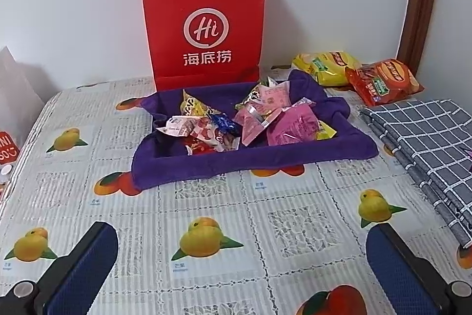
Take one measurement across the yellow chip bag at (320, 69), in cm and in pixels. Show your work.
Actual size ≈ 13.2 cm
Endpoints: (298, 69), (355, 69)
Size in the image = 355 − 298 = 57 px
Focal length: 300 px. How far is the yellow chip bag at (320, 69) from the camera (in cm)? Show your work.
Depth = focal length × actual size / size in the image = 300 × 13.2 / 57 = 69.5 cm
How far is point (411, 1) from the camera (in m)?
0.69
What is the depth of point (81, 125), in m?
0.55
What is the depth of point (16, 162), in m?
0.45
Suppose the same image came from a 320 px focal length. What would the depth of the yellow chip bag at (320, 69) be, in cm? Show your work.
Depth = focal length × actual size / size in the image = 320 × 13.2 / 57 = 74.1 cm
